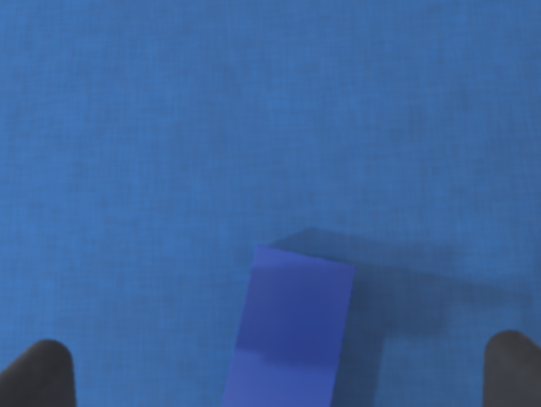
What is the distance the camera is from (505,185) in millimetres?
167

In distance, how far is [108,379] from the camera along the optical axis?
0.171 m

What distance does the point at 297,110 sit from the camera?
0.178 metres

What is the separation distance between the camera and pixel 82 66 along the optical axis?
0.623ft

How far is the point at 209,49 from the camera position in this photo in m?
0.186

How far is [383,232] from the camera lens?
0.169 m

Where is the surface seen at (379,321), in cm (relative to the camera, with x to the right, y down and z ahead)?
(4.2, 4.5, 16.5)

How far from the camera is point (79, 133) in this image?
186mm

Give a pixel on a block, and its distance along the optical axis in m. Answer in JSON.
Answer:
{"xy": [285, 357], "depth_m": 0.140}

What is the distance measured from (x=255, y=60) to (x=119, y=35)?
0.065 m

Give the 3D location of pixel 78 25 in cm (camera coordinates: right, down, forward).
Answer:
(-9.0, -8.4, 19.3)

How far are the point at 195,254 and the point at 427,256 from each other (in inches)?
3.66

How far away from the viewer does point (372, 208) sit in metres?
0.170
